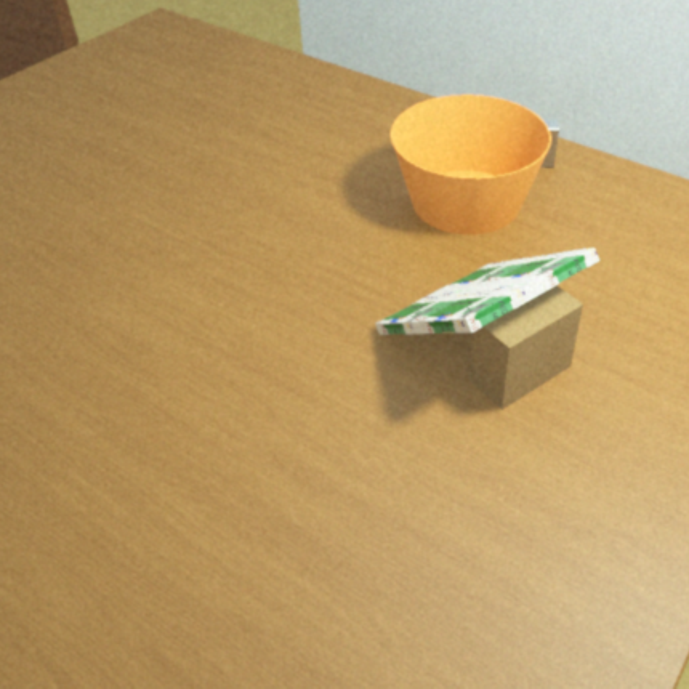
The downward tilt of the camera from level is 45 degrees.
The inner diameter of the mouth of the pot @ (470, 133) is 159 mm.
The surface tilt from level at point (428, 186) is 75 degrees.
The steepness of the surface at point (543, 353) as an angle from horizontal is 90 degrees.
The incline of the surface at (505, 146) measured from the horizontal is 75 degrees.
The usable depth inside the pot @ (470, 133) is 82 mm.
